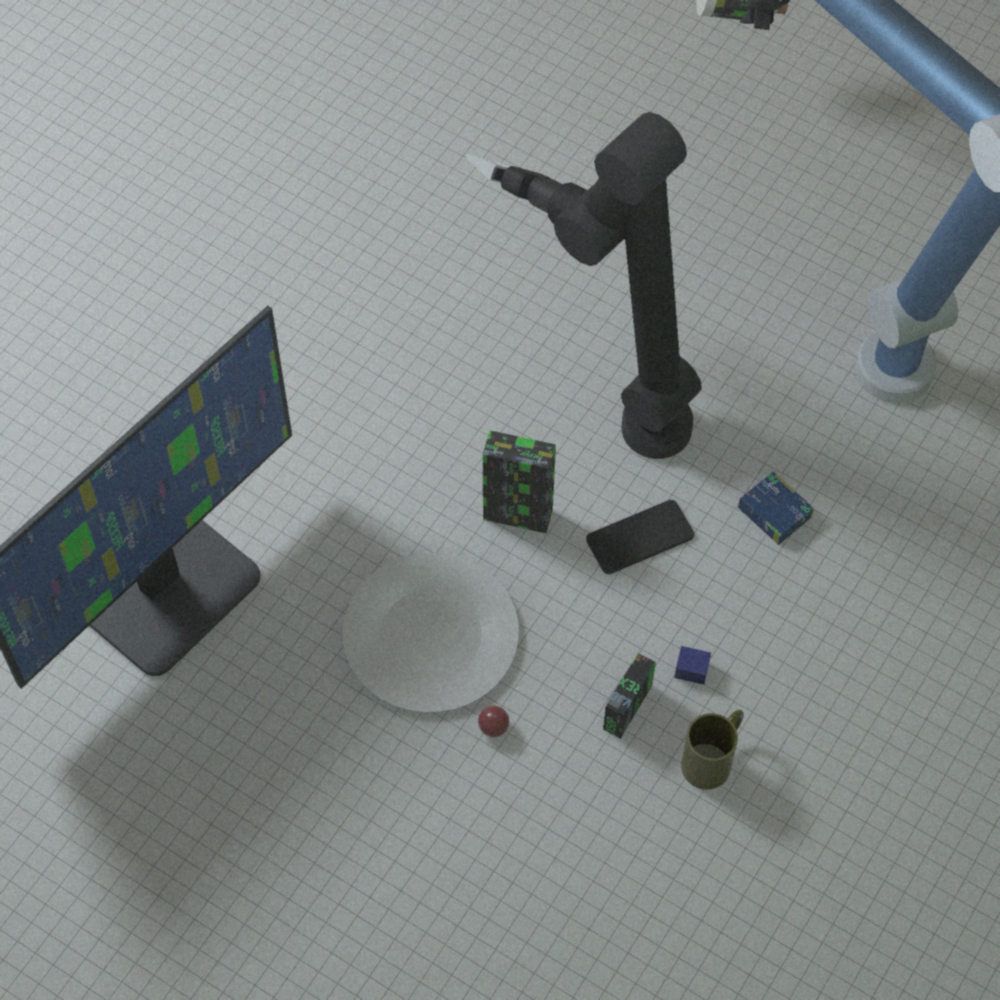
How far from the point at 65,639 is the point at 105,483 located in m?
0.279

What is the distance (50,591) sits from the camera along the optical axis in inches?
108.21

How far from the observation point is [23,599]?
270.5 centimetres

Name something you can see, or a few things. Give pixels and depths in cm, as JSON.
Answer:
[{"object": "phone", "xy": [639, 536], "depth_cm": 307.6}, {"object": "box", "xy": [775, 508], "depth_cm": 307.5}]

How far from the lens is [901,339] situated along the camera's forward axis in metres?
3.043

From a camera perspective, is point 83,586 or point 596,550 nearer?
point 83,586

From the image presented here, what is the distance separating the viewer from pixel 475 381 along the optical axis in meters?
3.211

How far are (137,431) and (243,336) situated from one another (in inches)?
7.31

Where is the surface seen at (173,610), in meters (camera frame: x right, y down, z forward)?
(-0.452, 0.153, 3.017)

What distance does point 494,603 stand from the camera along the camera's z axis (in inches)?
118.94

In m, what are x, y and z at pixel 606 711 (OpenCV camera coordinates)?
(0.141, 0.280, 2.885)

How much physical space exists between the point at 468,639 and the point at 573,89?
985 millimetres

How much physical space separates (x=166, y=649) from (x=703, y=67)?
1.299 metres

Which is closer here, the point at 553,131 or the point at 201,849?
the point at 201,849

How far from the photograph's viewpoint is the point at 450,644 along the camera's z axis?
9.839 feet

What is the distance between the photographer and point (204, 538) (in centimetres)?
307.2

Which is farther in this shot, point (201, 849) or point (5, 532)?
point (5, 532)

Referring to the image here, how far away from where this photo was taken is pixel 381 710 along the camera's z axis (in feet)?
9.696
